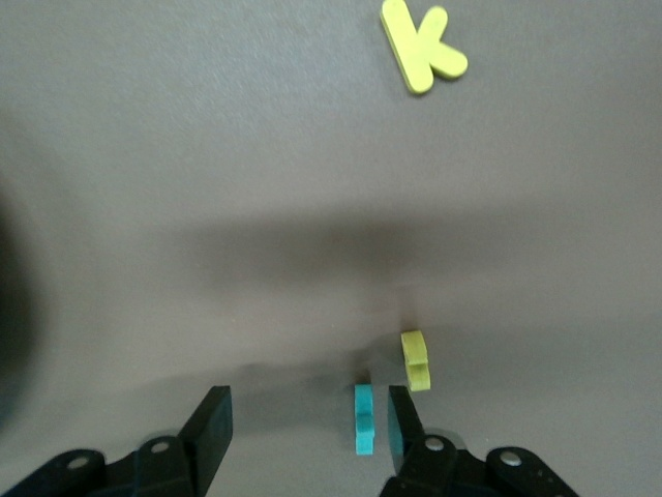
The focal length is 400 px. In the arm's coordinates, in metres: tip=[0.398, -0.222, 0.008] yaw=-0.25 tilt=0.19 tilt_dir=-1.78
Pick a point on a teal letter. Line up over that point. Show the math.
Teal letter: at (362, 420)
Going straight down, the gripper lands at: (311, 380)
Gap right in the picture: about 0.023 m
Gap up in the picture: about -0.017 m
Picture right, in the arm's axes = (cos(yaw), sin(yaw)) = (cos(-0.25), sin(-0.25)) = (0.969, -0.247)
Picture up, in the arm's axes = (-sin(yaw), cos(yaw)) = (0.247, 0.969)
Move = gap right * picture right + gap up * picture up = 0.023 * (0.969, -0.247) + (-0.017) * (0.247, 0.969) = (0.018, -0.022) m
New position = tip + move = (0.398, -0.222) + (0.018, -0.022) = (0.416, -0.244) m
Length of the move = sqrt(0.018^2 + (-0.022)^2) = 0.028 m
Lined up before moving (within 0.02 m)? 0.028 >= 0.02, so no
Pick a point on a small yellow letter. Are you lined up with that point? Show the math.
Small yellow letter: at (414, 360)
Going straight down, the gripper lands at: (311, 380)
Gap right in the picture: about 0.043 m
Gap up in the picture: about 0.017 m
Picture right, in the arm's axes = (cos(yaw), sin(yaw)) = (cos(-0.25), sin(-0.25)) = (0.969, -0.247)
Picture up, in the arm's axes = (-sin(yaw), cos(yaw)) = (0.247, 0.969)
Move = gap right * picture right + gap up * picture up = 0.043 * (0.969, -0.247) + 0.017 * (0.247, 0.969) = (0.046, 0.006) m
New position = tip + move = (0.398, -0.222) + (0.046, 0.006) = (0.444, -0.216) m
Length of the move = sqrt(0.046^2 + 0.006^2) = 0.046 m
Lined up (within 0.02 m)? 0.046 >= 0.02, so no
